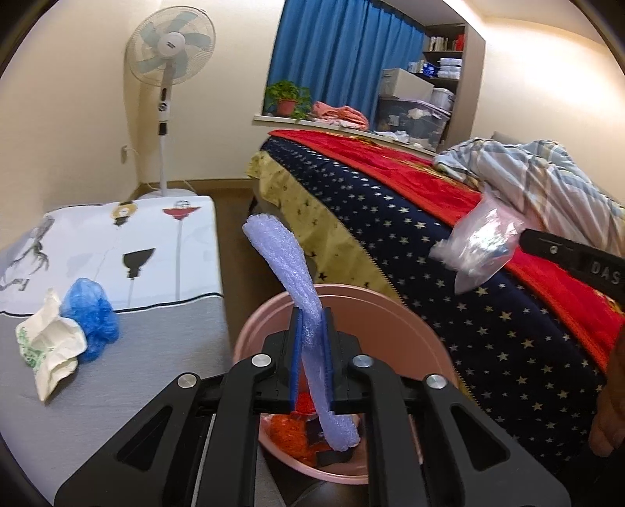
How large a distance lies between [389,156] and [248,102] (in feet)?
3.31

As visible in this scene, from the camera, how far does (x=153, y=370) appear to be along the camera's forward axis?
166 mm

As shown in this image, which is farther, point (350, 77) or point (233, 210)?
point (350, 77)

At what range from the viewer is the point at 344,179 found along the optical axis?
0.44 metres

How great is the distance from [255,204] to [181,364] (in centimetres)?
113.7

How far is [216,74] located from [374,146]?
1.01m

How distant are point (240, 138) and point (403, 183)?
128.9 cm

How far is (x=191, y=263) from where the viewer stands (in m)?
0.30

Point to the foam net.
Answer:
[285, 257]

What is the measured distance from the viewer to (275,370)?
0.07m

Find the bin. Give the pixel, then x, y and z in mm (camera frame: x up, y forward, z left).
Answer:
(363, 300), at (-64, 325, -71)

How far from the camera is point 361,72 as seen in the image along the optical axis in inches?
72.89

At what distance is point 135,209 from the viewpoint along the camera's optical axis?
0.39m

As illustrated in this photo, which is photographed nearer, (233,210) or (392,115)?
(233,210)

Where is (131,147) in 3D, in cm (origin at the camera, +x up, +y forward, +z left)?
(59.4, 94.8, 100.0)

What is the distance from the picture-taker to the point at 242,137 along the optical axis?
1.33 m

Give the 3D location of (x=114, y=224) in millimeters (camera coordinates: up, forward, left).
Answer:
(59, 343, 381)

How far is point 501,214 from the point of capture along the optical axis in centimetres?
14.4

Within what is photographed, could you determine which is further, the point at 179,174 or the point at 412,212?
the point at 179,174
